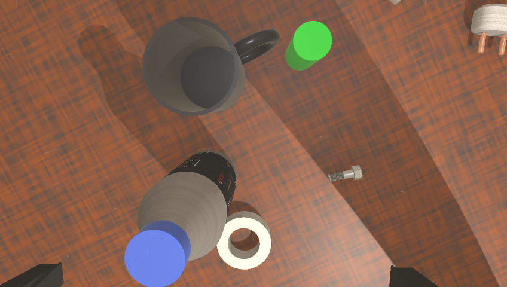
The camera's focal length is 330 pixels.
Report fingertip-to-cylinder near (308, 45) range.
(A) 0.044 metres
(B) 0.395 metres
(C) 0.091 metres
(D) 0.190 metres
D
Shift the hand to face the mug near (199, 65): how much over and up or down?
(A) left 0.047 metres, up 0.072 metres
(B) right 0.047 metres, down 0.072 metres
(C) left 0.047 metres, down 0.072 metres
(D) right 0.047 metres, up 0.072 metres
A
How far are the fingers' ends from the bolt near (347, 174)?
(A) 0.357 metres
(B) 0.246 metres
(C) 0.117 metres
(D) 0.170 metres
B
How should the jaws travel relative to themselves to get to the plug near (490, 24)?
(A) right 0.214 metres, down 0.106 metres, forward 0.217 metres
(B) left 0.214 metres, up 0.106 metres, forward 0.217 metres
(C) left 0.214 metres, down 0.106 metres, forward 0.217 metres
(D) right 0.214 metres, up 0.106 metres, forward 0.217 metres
D
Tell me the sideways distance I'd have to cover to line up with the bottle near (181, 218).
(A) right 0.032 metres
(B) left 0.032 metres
B
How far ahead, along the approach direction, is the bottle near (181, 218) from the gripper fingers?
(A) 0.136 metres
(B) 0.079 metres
B
